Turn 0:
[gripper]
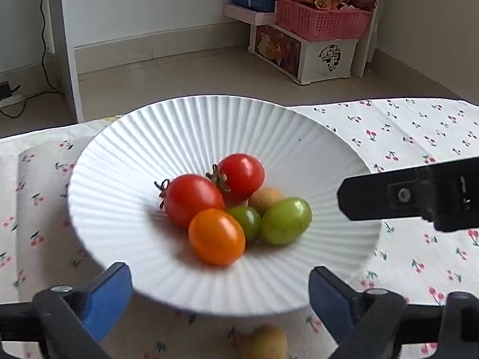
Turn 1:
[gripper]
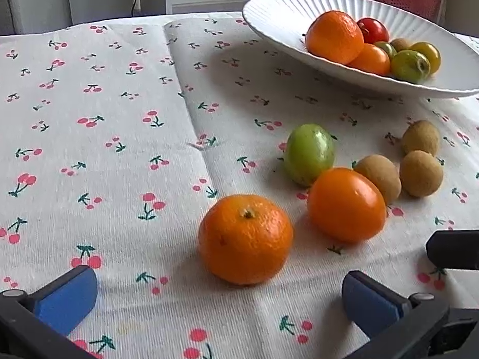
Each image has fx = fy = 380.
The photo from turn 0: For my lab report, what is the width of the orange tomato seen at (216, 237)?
3.1cm.
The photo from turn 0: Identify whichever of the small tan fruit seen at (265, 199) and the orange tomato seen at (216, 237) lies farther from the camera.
The small tan fruit.
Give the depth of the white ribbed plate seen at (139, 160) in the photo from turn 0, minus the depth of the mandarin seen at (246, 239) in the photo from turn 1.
14.6cm.
